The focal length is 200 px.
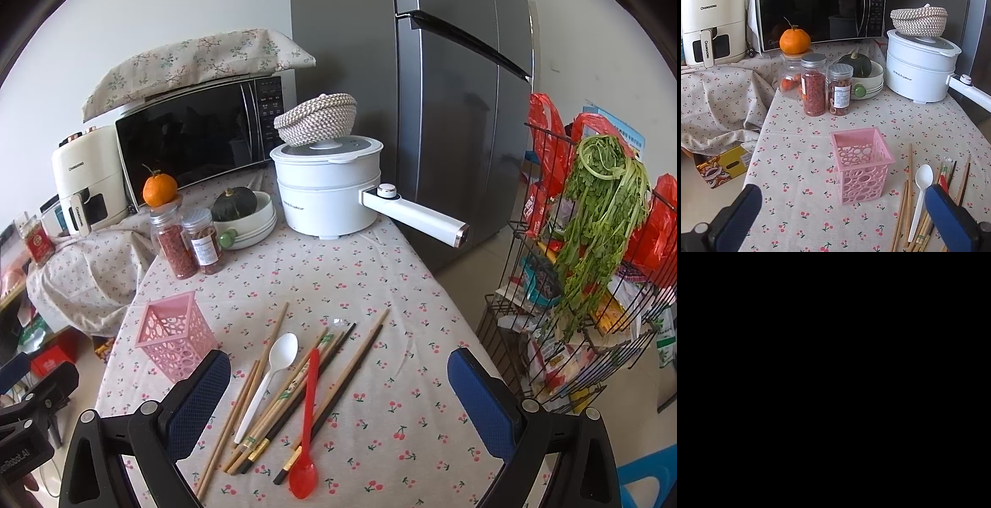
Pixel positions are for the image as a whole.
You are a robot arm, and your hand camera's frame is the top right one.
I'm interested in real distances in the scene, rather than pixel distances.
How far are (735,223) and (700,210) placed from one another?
2.393 ft

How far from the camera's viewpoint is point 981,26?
44.6 centimetres

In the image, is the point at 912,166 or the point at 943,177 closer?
the point at 943,177

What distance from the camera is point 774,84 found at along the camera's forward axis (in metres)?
0.644

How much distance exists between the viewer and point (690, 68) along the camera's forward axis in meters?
0.492

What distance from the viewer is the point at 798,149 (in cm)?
39.7

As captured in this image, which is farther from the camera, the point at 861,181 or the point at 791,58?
the point at 791,58

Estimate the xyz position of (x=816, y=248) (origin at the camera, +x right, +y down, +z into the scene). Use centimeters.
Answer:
(-3.0, 17.6, 24.0)

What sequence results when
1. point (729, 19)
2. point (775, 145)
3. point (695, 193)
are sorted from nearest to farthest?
point (775, 145) → point (729, 19) → point (695, 193)

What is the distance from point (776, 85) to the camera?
25.50 inches

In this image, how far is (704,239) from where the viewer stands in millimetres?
57

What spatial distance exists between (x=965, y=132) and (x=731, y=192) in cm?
81.9

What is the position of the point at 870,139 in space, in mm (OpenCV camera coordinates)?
(55, 21, 309)

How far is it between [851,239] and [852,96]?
369 millimetres

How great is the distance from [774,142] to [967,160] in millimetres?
438

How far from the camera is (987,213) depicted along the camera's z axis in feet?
0.840

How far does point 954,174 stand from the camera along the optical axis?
34.1cm
